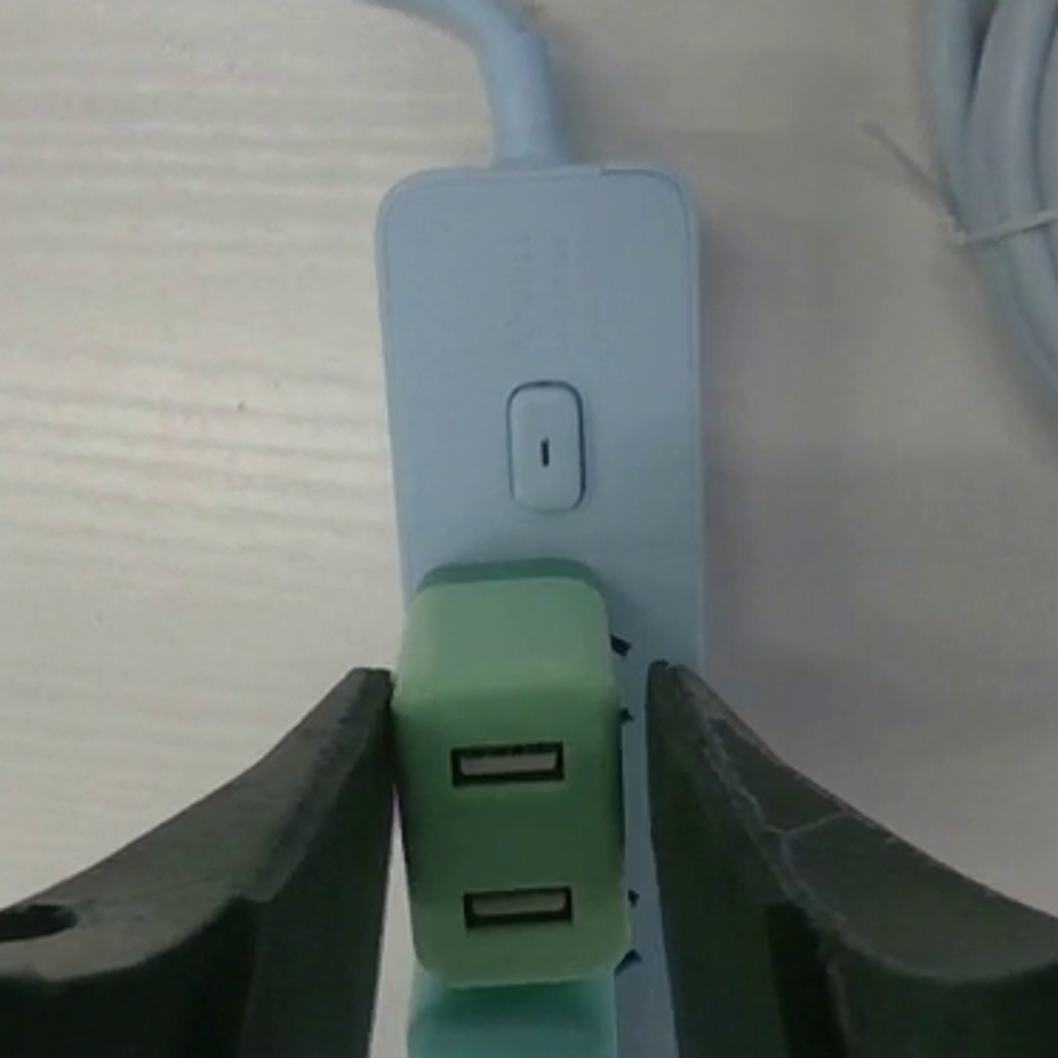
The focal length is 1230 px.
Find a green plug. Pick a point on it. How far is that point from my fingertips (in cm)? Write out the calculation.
Where the fingertips would meet: at (518, 688), depth ≈ 15.0 cm
Green plug: at (507, 700), depth ≈ 13.7 cm
Forward = object depth − fingertip depth = 13.7 − 15.0 = -1.3 cm
Right of the fingertips ≈ -0.1 cm
Down from the fingertips ≈ 0.0 cm
Total distance = √(forward² + right² + down²) = √((-1.3)² + (-0.1)² + 0.0²) = 1.3 cm
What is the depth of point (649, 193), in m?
0.16
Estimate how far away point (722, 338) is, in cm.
19.4
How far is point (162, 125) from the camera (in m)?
0.19
